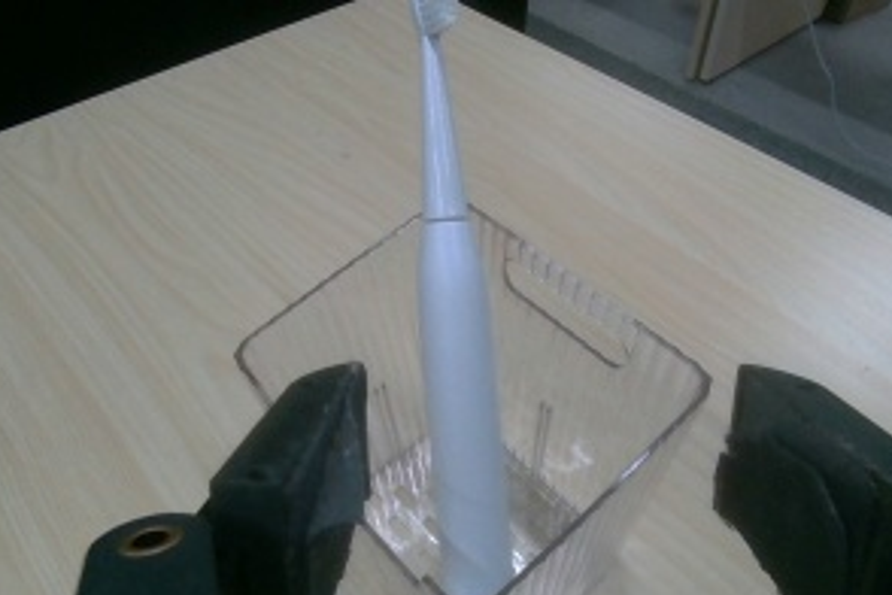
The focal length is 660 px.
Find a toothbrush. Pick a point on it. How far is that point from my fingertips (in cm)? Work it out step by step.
Where the fingertips would meet: pixel (539, 402), depth ≈ 11.2 cm
Toothbrush: pixel (471, 499), depth ≈ 21.1 cm
Forward = object depth - fingertip depth = 21.1 - 11.2 = 9.9 cm
Right of the fingertips ≈ -1.4 cm
Down from the fingertips ≈ 3.7 cm
Total distance = sqrt(forward^2 + right^2 + down^2) = sqrt(9.9^2 + (-1.4)^2 + 3.7^2) = 10.7 cm
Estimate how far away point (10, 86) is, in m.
0.506
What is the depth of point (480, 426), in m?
0.209
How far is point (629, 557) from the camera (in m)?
0.266
